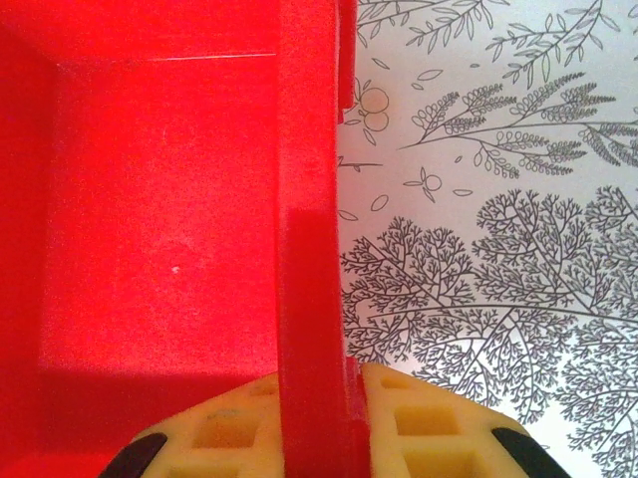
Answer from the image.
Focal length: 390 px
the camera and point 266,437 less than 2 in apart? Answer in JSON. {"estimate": false}
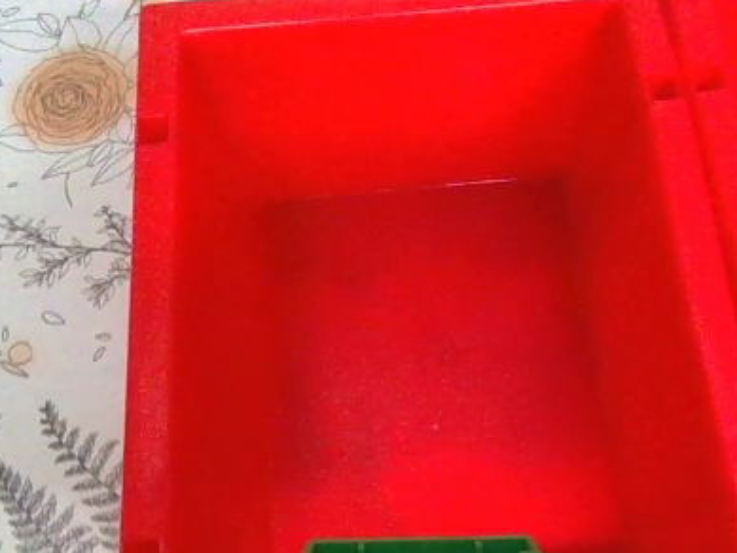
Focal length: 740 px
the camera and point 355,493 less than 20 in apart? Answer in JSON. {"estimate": true}
